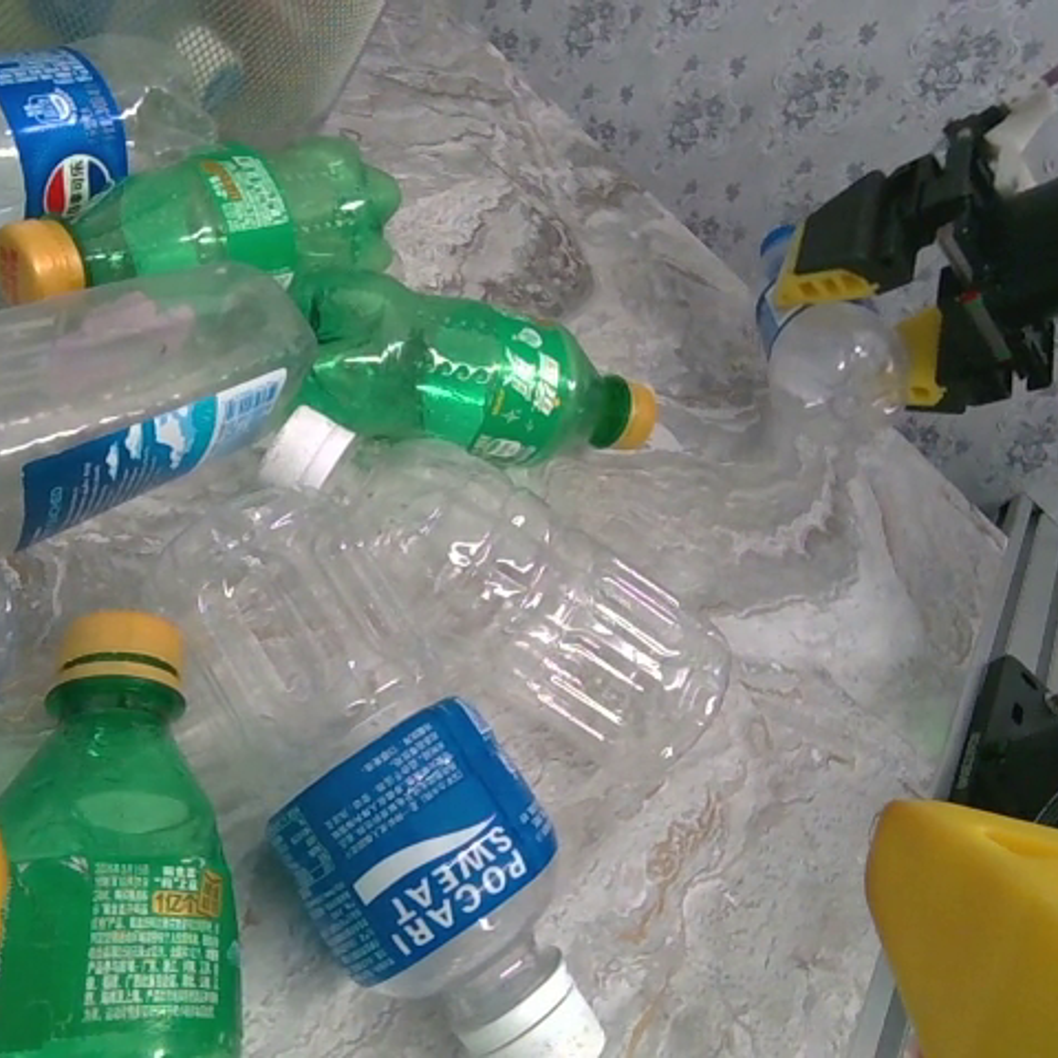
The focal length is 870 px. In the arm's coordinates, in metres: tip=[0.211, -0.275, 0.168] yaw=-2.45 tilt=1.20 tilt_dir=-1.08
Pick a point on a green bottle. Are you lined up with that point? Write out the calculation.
Green bottle: at (124, 904)
Spot straight below the gripper: (202, 1017)
Offset right in the picture ≈ -0.018 m
Offset up in the picture ≈ 0.016 m
Picture right, in the arm's axes = (cos(yaw), sin(yaw)) = (cos(-2.45), sin(-2.45)) = (-0.770, -0.638)
Picture up, in the arm's axes = (-sin(yaw), cos(yaw)) = (0.638, -0.770)
Move = offset right × picture right + offset up × picture up = -0.018 × (-0.770, -0.638) + 0.016 × (0.638, -0.770) = (0.024, -0.001) m
Goal = tip + move = (0.211, -0.275) + (0.024, -0.001) = (0.235, -0.276) m
Distance to move = √(0.024² + (-0.001)²) = 0.024 m
Lined up (within 0.02 m)? 0.024 ≥ 0.02, so no
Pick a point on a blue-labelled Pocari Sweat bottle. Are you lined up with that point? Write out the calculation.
Blue-labelled Pocari Sweat bottle: at (419, 871)
Spot straight below the gripper: (202, 1017)
Offset right in the picture ≈ 0.044 m
Offset up in the picture ≈ 0.033 m
Picture right, in the arm's axes = (cos(yaw), sin(yaw)) = (cos(-2.45), sin(-2.45)) = (-0.770, -0.638)
Picture up, in the arm's axes = (-sin(yaw), cos(yaw)) = (0.638, -0.770)
Move = offset right × picture right + offset up × picture up = 0.044 × (-0.770, -0.638) + 0.033 × (0.638, -0.770) = (-0.013, -0.053) m
Goal = tip + move = (0.211, -0.275) + (-0.013, -0.053) = (0.198, -0.328) m
Distance to move = √((-0.013)² + (-0.053)²) = 0.055 m
Lined up (within 0.02 m)? 0.055 ≥ 0.02, so no
